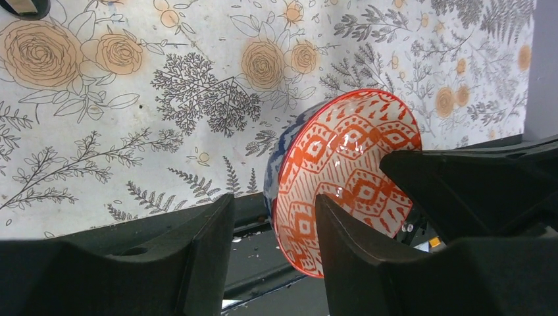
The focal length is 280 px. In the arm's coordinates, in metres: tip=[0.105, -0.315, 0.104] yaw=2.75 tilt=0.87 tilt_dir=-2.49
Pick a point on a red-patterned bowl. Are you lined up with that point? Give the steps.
Red-patterned bowl: pixel (363, 126)
Where the gripper would land, going straight down: (276, 196)
Error right in the picture ≈ 0.069 m
Error up in the picture ≈ 0.035 m
Picture right, in the arm's axes = (cos(yaw), sin(yaw)) = (cos(2.75), sin(2.75)) = (-0.924, 0.382)
Picture up, in the arm's axes = (-sin(yaw), cos(yaw)) = (-0.382, -0.924)
Move = error right · picture right + error up · picture up = 0.069 · (-0.924, 0.382) + 0.035 · (-0.382, -0.924) = (-0.077, -0.006) m
Goal = tip + move = (0.105, -0.315) + (-0.077, -0.006) = (0.028, -0.321) m
Distance to move = √((-0.077)² + (-0.006)²) = 0.077 m
Lined up (within 0.02 m)? 0.077 ≥ 0.02, so no
